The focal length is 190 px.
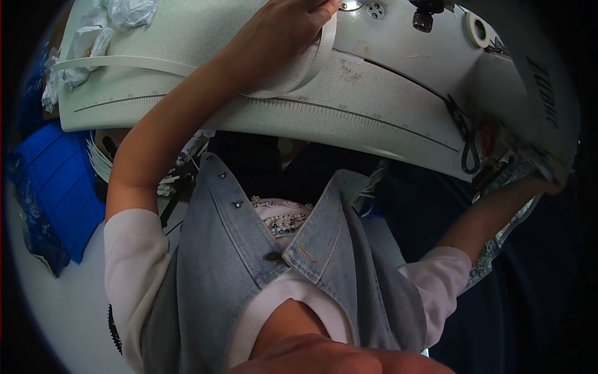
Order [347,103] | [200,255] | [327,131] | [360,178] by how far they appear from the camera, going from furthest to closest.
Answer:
1. [360,178]
2. [327,131]
3. [347,103]
4. [200,255]

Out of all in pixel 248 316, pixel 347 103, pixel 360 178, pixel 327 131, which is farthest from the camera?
pixel 360 178

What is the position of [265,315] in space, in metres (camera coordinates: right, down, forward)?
(-0.034, 0.131, 0.163)

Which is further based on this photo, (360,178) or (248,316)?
(360,178)

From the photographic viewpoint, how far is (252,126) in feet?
0.743

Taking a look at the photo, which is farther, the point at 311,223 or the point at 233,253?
the point at 311,223

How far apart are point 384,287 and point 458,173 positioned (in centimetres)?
27.9

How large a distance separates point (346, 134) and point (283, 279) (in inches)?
7.75

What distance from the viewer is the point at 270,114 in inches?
8.57

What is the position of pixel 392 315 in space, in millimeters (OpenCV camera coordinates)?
(106, 145, 162)

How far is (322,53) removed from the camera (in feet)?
0.479

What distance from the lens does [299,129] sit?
0.234m

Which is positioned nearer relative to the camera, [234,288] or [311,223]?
[234,288]

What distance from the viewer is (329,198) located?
10.51 inches

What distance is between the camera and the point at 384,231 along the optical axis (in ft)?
3.293

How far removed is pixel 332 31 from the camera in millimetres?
140

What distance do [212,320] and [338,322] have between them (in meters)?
0.128

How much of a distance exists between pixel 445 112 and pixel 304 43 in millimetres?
236

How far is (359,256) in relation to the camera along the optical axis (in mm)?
231

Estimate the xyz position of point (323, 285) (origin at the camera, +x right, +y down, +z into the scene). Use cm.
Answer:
(2.6, 10.3, 18.2)

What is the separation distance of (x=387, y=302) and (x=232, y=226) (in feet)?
0.684

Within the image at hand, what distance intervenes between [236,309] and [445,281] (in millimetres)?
257

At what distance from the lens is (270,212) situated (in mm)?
272
